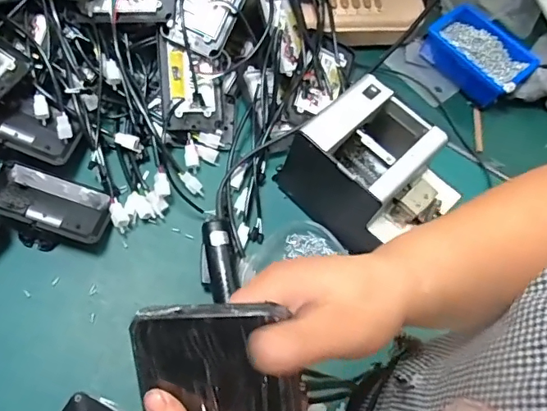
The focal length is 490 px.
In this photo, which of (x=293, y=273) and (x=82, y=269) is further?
(x=82, y=269)

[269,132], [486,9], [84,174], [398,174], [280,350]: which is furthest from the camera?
[486,9]

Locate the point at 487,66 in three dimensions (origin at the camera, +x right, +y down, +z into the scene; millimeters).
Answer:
(319, -209, 771)

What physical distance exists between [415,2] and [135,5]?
0.45 m

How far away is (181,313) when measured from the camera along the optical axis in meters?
0.25

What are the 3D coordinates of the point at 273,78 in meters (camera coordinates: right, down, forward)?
(-0.002, -0.187, 0.718)

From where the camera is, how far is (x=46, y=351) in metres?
0.55

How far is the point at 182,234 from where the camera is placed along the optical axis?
63.3cm

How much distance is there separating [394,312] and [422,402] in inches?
4.12

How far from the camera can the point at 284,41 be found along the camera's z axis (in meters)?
0.72

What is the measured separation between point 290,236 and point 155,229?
0.18 metres

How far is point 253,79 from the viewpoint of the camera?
715mm

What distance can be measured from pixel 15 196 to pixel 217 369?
0.46 metres

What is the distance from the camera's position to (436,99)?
78.8cm

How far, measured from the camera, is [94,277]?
1.944ft

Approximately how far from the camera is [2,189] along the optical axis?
0.59 meters

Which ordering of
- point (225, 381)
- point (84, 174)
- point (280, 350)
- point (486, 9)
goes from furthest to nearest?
point (486, 9)
point (84, 174)
point (225, 381)
point (280, 350)

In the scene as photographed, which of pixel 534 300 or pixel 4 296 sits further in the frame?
pixel 4 296

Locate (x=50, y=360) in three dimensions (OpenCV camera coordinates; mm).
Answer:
(-264, 184, 551)

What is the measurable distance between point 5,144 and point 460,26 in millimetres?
706

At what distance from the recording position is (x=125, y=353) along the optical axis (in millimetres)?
558

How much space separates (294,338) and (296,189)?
1.405ft

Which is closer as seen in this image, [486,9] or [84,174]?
[84,174]
